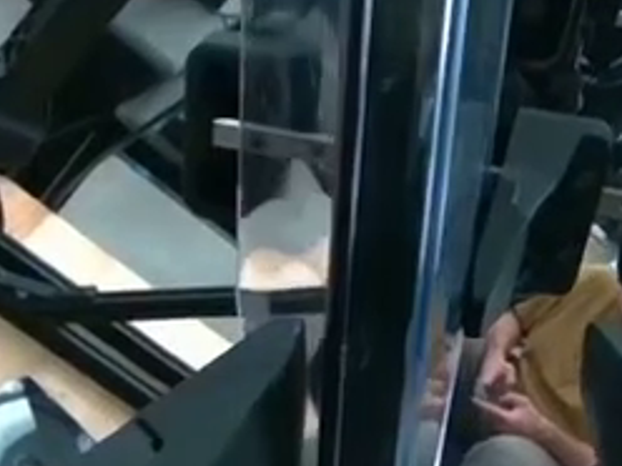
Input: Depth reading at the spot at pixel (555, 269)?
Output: 0.244 metres
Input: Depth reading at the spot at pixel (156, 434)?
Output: 0.073 metres
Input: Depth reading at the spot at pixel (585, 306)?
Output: 1.971 metres
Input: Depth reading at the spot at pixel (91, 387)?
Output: 0.708 metres
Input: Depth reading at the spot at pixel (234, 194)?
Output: 0.277 metres
